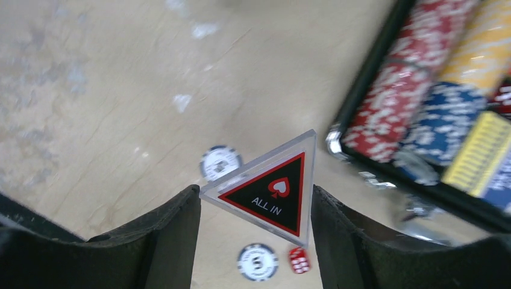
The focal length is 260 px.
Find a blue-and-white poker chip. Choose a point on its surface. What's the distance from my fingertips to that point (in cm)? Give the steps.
Where the fingertips would meet: at (256, 194), depth ~ 14.8 cm
Blue-and-white poker chip: at (258, 260), depth ~ 26.2 cm
Forward = object depth - fingertip depth = 26.2 - 14.8 = 11.4 cm
Right of the fingertips ~ 0.0 cm
Down from the fingertips ~ 8.7 cm
Distance = sqrt(forward**2 + right**2 + down**2) = sqrt(11.4**2 + 0.0**2 + 8.7**2) = 14.3 cm
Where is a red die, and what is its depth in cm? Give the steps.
Pixel: (300, 265)
Opposite edges: (294, 248), (302, 272)
Size in the image = sqrt((302 - 294)**2 + (272 - 248)**2) = 25 px
True size ~ 2.3 cm
Distance = focal length * true size / size in the image = 260 * 2.3 / 25 = 23.9 cm
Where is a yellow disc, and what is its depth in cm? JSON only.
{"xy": [478, 64], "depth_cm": 18.8}
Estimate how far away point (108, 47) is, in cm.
24.8
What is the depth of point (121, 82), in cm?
25.2
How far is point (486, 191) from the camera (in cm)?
21.5
